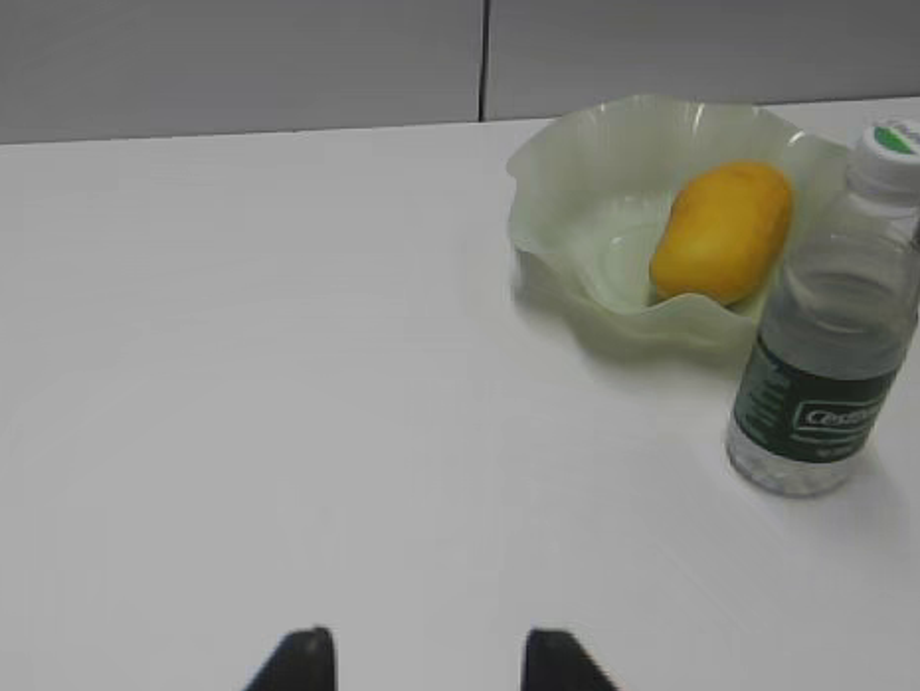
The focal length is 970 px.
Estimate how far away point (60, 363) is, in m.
0.530
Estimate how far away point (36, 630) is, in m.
0.413
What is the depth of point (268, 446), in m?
0.486
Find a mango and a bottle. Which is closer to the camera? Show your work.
Mango: pixel (723, 238), depth ≈ 52.5 cm
Bottle: pixel (841, 311), depth ≈ 38.9 cm
Comparison: 38.9 < 52.5
Closer: bottle
